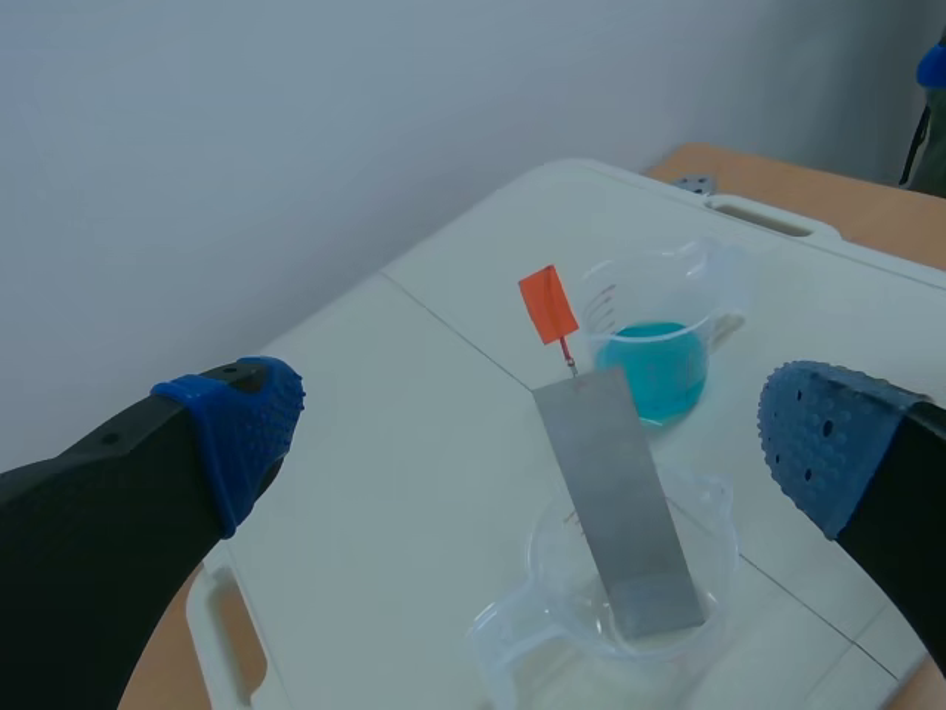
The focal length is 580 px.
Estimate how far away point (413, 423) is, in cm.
48.0
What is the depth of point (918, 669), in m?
0.270
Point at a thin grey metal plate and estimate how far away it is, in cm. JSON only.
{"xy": [589, 413], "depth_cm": 27.9}
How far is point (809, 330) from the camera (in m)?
0.421
